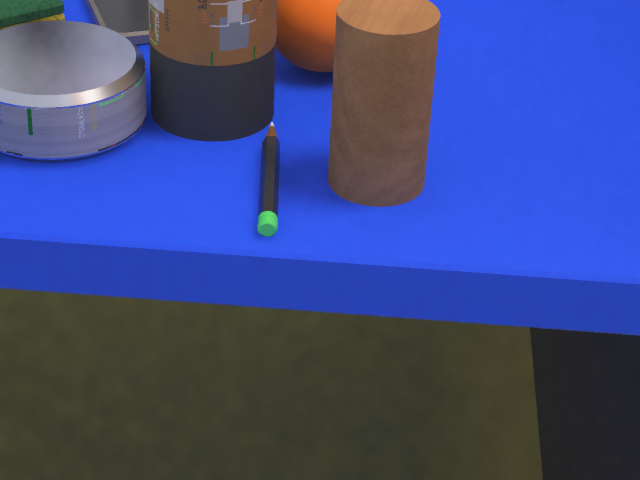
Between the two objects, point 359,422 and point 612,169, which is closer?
point 612,169

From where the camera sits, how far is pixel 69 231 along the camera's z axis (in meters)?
0.63

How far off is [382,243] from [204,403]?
4.515 ft

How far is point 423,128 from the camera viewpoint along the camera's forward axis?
2.124ft

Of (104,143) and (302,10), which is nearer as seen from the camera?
(104,143)

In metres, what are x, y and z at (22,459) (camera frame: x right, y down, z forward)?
(-0.377, 0.278, 1.875)

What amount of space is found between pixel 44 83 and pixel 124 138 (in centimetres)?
4.5

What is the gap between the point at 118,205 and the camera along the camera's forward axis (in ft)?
2.13

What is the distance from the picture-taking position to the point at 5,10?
729 millimetres

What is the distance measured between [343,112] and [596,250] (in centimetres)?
12.4

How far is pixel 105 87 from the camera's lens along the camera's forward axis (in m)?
0.67

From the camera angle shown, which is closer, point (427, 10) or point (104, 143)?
point (427, 10)

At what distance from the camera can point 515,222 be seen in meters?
0.65

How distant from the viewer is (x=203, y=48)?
0.67 m

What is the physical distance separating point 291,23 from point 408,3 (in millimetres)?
108

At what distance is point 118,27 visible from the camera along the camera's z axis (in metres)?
0.78

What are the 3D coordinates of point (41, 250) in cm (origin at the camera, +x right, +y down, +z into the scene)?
(-11.9, 0.4, 63.1)
